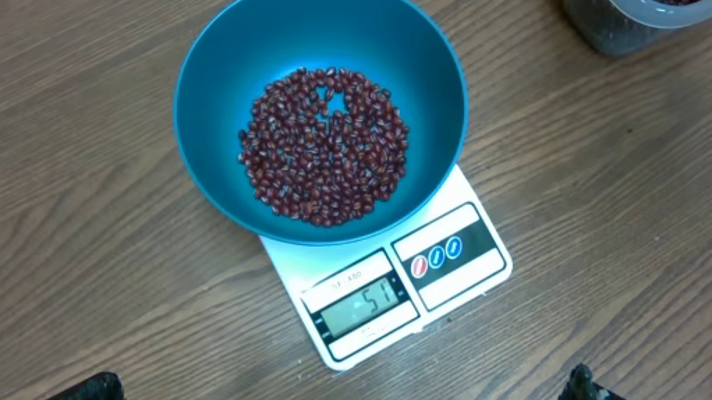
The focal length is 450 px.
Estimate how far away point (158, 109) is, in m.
0.367
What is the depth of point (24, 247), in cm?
34.2
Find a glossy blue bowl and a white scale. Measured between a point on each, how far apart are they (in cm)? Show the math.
Glossy blue bowl: at (354, 28), depth ≈ 30.5 cm
White scale: at (376, 286), depth ≈ 31.8 cm
Difference in the image plane ≈ 17.6 cm
Depth difference = 31.8 − 30.5 = 1.3 cm
Total distance = √(difference in the image plane² + depth difference²) = √(17.6² + 1.3²) = 17.6 cm
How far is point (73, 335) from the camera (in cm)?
32.8
